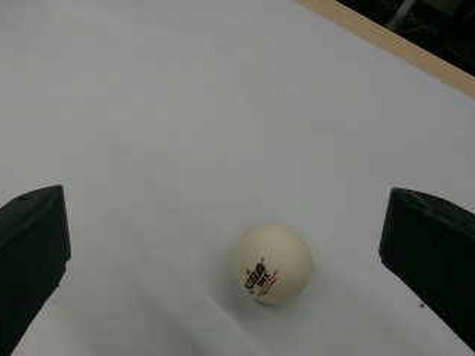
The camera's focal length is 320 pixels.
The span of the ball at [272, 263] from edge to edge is 0.037 m.
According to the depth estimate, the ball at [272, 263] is 0.144 m from the camera.
